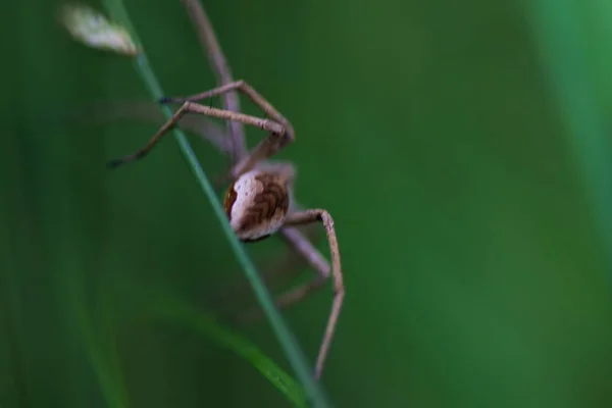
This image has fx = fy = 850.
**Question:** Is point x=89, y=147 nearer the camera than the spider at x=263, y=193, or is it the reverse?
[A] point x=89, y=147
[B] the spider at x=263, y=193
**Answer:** B

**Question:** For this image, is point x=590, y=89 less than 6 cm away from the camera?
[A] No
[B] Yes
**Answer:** A

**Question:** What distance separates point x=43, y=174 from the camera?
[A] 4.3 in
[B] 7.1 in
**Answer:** A

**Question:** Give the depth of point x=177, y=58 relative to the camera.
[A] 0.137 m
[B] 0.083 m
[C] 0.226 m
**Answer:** A

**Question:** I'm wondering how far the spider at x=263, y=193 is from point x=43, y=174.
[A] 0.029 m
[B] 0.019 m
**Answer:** A

